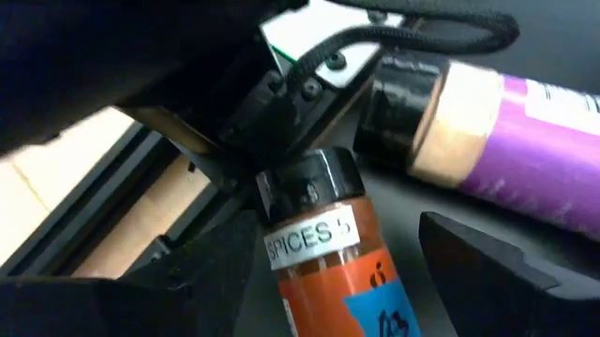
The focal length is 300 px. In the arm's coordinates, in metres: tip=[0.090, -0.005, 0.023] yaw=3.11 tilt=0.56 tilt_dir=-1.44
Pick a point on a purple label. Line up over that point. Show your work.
Purple label: at (534, 174)
Spot straight below the gripper: (330, 224)
Error right in the image ≈ 0.069 m
Error up in the image ≈ 0.016 m
Image right, in the arm's axes = (cos(yaw), sin(yaw)) = (cos(3.11), sin(3.11)) = (-1.000, 0.032)
Image up, in the arm's axes = (-sin(yaw), cos(yaw)) = (-0.032, -1.000)
Move = error right × image right + error up × image up = 0.069 × (-1.000, 0.032) + 0.016 × (-0.032, -1.000) = (-0.070, -0.014) m
Goal = tip + move = (0.090, -0.005) + (-0.070, -0.014) = (0.020, -0.019) m
Distance to move = √((-0.070)² + (-0.014)²) = 0.071 m
Lined up to begin with (within 0.02 m)? 0.071 ≥ 0.02, so no
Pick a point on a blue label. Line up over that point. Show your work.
Blue label: at (380, 308)
Spot straight below the gripper: (330, 224)
Error right in the image ≈ 0.015 m
Error up in the image ≈ -0.027 m
Image right, in the arm's axes = (cos(yaw), sin(yaw)) = (cos(3.11), sin(3.11)) = (-1.000, 0.032)
Image up, in the arm's axes = (-sin(yaw), cos(yaw)) = (-0.032, -1.000)
Move = error right × image right + error up × image up = 0.015 × (-1.000, 0.032) + (-0.027) × (-0.032, -1.000) = (-0.014, 0.027) m
Goal = tip + move = (0.090, -0.005) + (-0.014, 0.027) = (0.076, 0.022) m
Distance to move = √((-0.014)² + 0.027²) = 0.030 m
Lined up to begin with (within 0.02 m)? 0.030 ≥ 0.02, so no
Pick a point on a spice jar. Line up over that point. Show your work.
Spice jar: at (332, 263)
Spot straight below the gripper: (330, 224)
Error right in the image ≈ 0.000 m
Error up in the image ≈ -0.012 m
Image right, in the arm's axes = (cos(yaw), sin(yaw)) = (cos(3.11), sin(3.11)) = (-1.000, 0.032)
Image up, in the arm's axes = (-sin(yaw), cos(yaw)) = (-0.032, -1.000)
Move = error right × image right + error up × image up = 0.000 × (-1.000, 0.032) + (-0.012) × (-0.032, -1.000) = (0.000, 0.012) m
Goal = tip + move = (0.090, -0.005) + (0.000, 0.012) = (0.090, 0.007) m
Distance to move = √(0.000² + 0.012²) = 0.012 m
Lined up to begin with (within 0.02 m)? 0.012 < 0.02, so yes
